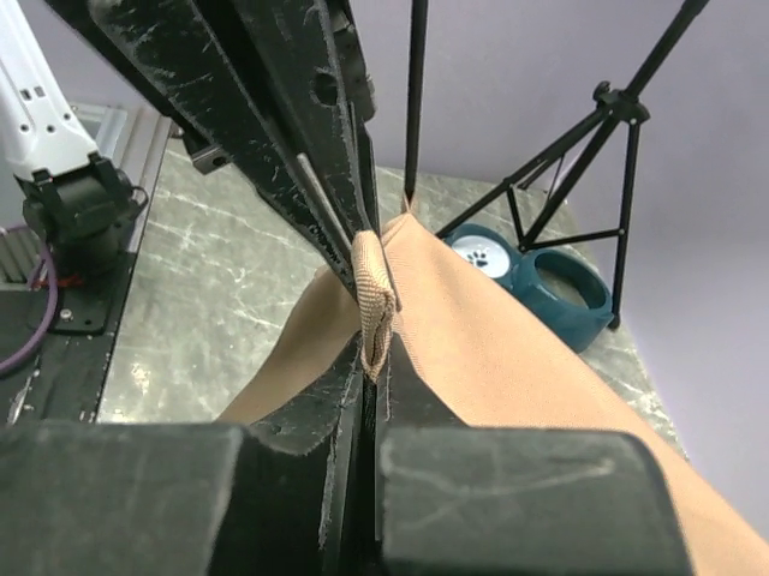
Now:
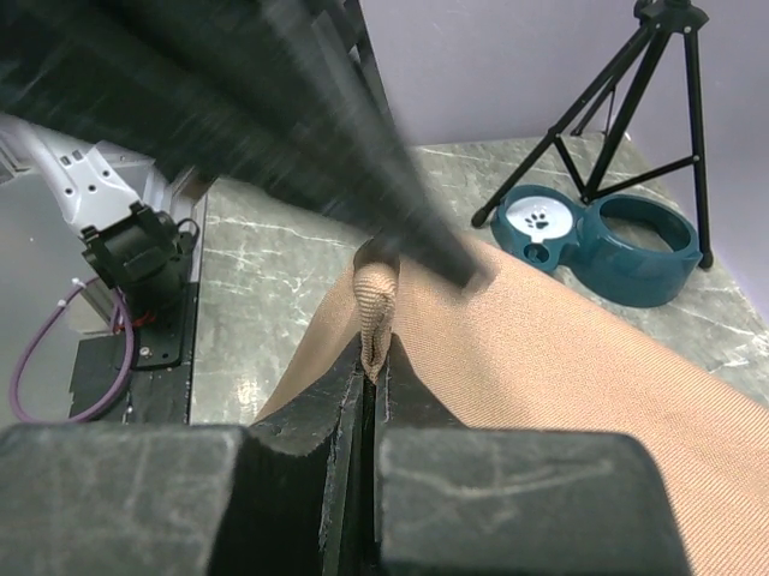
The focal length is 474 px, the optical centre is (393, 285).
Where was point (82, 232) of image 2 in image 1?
[32, 174]
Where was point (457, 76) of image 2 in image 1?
[428, 110]
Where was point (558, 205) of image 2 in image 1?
[498, 249]
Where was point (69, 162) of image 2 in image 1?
[29, 97]
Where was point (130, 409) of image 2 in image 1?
[37, 373]
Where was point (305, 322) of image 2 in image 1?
[245, 313]
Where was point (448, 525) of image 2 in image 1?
on the gripper
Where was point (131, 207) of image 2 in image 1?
[89, 156]
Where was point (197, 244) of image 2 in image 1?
[142, 214]
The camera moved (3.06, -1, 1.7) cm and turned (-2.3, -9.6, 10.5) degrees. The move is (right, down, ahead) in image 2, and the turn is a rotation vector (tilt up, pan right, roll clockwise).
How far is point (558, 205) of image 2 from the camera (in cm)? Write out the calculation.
In image 1: (498, 249)
Lens distortion: small
Corrected for the turn = (498, 249) rotated by (2.3, 9.6, -10.5) degrees = (575, 200)
Shift in x = 575 − 558 = 17 px
Pixels from centre = 575 − 393 = 182 px
Depth = (focal length × move right − pixels from centre × move ahead) / shift = (474 × 3.06 − 182 × 1.7) / 17 = (1450.44 − 309.4) / 17 = 1141.04 / 17 = 67.1 cm
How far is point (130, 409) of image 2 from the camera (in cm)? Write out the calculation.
In image 1: (37, 373)
Lens distortion: small
Corrected for the turn = (37, 373) rotated by (2.3, 9.6, -10.5) degrees = (167, 396)
Shift in x = 167 − 130 = 37 px
Pixels from centre = 167 − 393 = -226 px
Depth = (focal length × move right − pixels from centre × move ahead) / shift = (474 × 3.06 − (-226) × 1.7) / 37 = (1450.44 − (-384.2)) / 37 = 1834.64 / 37 = 49.6 cm
